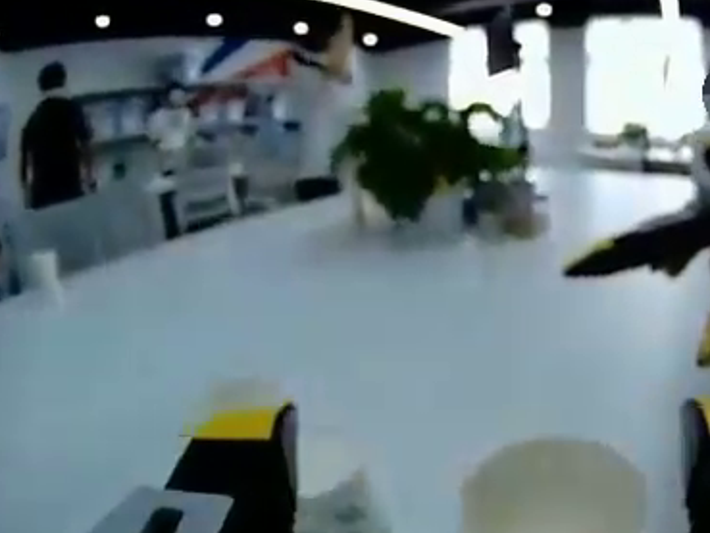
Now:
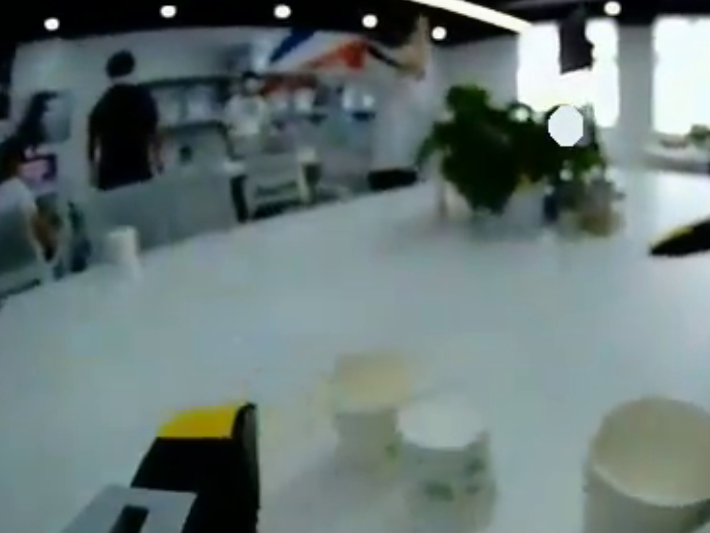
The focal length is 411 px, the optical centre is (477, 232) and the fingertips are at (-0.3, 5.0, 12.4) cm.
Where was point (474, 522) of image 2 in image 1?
out of view
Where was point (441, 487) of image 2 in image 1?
out of view
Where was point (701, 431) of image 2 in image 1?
[611, 474]
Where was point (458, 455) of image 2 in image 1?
[325, 502]
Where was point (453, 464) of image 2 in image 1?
[325, 512]
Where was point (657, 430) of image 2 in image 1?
[554, 473]
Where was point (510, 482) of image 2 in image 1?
[410, 526]
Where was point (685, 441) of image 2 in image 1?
[593, 487]
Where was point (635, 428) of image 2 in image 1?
[527, 470]
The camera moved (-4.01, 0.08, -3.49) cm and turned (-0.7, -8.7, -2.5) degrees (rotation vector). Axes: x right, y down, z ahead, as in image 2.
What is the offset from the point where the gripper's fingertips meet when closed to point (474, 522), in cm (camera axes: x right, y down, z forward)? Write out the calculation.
In image 1: out of view, so can't triangulate
Depth ≈ 21.3 cm
Right of the camera ≈ -0.2 cm
Down from the camera ≈ 18.4 cm
From the fingertips = (right, down, depth) − fingertips = (-0.2, 18.4, 21.3) − (-0.3, 5.0, 12.4) = (0.1, 13.4, 8.9) cm
Between the fingers? no
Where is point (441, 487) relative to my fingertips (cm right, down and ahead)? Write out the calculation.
In image 1: out of view, so can't triangulate
Depth ≈ 19.6 cm
Right of the camera ≈ -2.0 cm
Down from the camera ≈ 14.2 cm
From the fingertips = (right, down, depth) − fingertips = (-2.0, 14.2, 19.6) − (-0.3, 5.0, 12.4) = (-1.7, 9.2, 7.2) cm
Between the fingers? no
